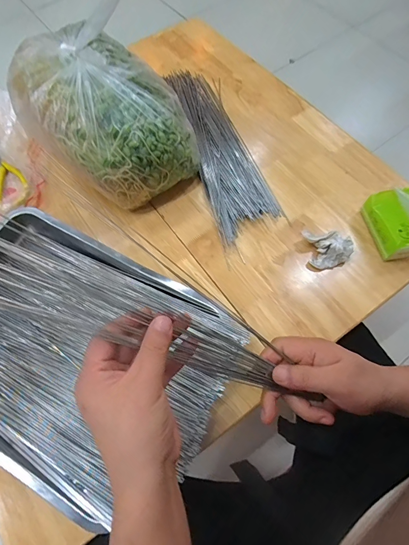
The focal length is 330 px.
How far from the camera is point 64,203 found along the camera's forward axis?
57.1cm

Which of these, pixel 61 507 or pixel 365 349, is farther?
pixel 365 349

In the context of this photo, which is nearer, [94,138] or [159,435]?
[159,435]

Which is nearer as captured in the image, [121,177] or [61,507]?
[61,507]

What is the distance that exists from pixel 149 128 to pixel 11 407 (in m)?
0.41

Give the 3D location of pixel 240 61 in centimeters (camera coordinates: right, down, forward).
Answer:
(7.7, -45.7, 71.3)

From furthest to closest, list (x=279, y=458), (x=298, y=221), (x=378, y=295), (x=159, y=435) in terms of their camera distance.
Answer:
1. (x=279, y=458)
2. (x=298, y=221)
3. (x=378, y=295)
4. (x=159, y=435)

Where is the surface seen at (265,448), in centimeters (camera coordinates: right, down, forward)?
(16.5, 48.0, 90.0)

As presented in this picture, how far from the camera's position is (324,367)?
0.32 m

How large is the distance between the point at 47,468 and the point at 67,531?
0.268 feet

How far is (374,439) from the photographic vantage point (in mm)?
457

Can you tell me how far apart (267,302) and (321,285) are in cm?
8.6

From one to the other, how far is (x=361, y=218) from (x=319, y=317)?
0.604 feet

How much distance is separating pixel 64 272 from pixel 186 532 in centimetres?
35.9

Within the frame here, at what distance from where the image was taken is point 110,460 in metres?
0.24

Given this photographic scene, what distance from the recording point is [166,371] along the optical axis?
30.4 centimetres

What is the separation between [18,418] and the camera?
40.1cm

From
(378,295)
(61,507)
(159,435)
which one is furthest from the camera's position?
(378,295)

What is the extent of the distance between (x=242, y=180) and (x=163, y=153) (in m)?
0.15

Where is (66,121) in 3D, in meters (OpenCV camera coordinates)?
(-0.187, -0.205, 0.448)

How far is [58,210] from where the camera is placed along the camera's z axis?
0.57m

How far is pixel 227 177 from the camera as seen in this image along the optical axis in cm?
56.5

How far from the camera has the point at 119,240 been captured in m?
0.54
